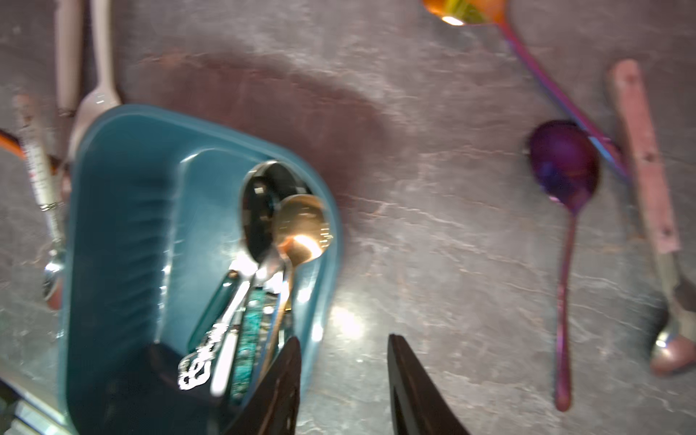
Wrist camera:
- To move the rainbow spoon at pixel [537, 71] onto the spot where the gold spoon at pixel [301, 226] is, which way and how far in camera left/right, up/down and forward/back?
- Left by 6.0 in; down by 3.7 in; back by 0.2 in.
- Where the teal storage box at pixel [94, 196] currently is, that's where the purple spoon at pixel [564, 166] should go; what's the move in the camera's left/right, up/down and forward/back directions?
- Left by 11.8 in; down by 0.7 in; forward by 0.0 in.
